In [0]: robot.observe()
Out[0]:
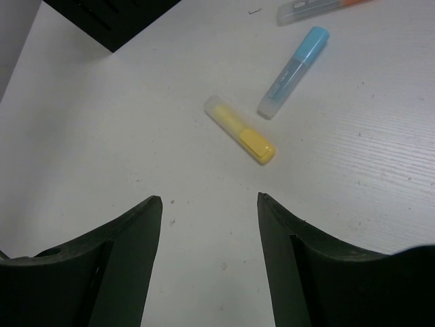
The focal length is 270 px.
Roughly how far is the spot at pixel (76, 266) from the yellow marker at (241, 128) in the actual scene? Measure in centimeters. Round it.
about 28 cm
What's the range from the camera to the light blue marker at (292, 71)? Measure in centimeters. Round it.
about 32 cm
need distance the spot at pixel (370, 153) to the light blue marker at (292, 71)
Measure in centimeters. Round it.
about 13 cm
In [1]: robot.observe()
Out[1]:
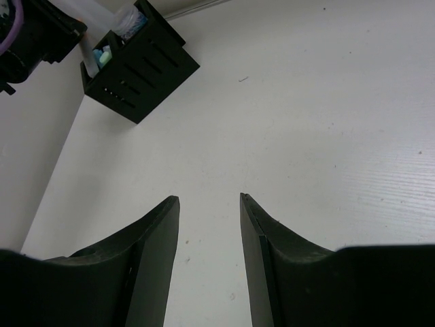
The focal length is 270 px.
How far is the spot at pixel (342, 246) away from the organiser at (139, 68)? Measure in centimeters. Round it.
about 44 cm
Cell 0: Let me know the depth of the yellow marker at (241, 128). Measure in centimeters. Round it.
about 33 cm
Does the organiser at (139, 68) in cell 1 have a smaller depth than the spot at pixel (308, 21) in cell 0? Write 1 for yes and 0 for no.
0
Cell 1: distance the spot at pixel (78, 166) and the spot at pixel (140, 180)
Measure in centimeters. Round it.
about 25 cm
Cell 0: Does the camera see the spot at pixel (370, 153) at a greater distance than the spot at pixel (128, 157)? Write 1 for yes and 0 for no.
0
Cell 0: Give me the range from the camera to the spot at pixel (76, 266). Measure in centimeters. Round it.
about 6 cm
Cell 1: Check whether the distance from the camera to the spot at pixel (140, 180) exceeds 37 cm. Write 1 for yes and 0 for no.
1
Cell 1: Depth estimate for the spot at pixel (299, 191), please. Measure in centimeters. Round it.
about 35 cm
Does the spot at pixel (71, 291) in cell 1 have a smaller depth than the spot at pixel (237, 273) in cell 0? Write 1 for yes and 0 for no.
1
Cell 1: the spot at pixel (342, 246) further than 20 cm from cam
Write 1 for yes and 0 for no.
1
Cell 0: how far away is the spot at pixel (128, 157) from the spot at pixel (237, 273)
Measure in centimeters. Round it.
about 23 cm
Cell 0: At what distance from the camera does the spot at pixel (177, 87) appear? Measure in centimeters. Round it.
about 40 cm
